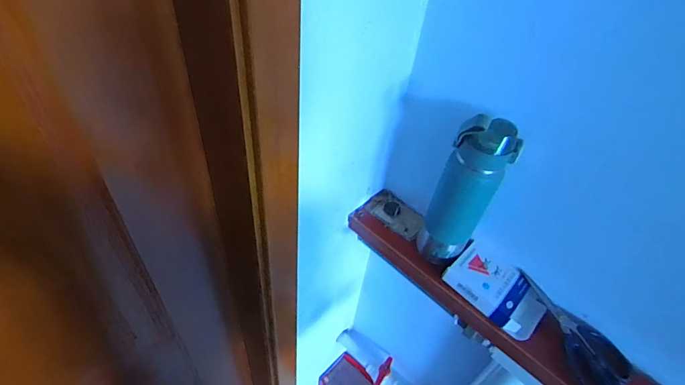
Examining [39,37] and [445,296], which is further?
[445,296]

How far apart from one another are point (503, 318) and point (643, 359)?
199 millimetres

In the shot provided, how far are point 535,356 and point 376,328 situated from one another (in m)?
0.615

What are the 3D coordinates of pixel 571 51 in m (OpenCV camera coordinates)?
(0.231, -0.142, 0.384)

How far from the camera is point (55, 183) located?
38.1cm

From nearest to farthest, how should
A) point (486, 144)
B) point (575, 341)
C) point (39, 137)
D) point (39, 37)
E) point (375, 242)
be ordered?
point (39, 37), point (39, 137), point (486, 144), point (575, 341), point (375, 242)

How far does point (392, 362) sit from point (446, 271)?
60.8 cm

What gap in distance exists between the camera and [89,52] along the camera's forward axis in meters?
0.353

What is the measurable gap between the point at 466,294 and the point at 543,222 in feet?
0.526

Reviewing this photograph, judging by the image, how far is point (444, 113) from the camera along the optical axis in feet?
1.909

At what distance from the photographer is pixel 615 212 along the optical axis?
45.4 cm

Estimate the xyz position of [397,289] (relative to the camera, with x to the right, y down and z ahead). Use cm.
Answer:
(15.6, 27.3, 107.2)

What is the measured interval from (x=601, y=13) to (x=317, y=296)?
0.662 m

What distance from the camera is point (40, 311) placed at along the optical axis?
0.434 m

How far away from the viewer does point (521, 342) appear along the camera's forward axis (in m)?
0.567

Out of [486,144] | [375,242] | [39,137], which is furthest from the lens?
[375,242]

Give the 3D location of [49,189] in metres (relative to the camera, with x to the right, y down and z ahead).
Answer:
(-0.292, -0.003, 0.379)

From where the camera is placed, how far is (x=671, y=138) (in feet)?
1.074

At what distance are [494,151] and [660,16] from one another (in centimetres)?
22.8

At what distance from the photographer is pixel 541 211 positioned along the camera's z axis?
54.4cm

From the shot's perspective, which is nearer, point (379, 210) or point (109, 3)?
point (109, 3)

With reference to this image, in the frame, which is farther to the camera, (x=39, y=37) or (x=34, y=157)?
(x=34, y=157)

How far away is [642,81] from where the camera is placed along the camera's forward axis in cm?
31.9
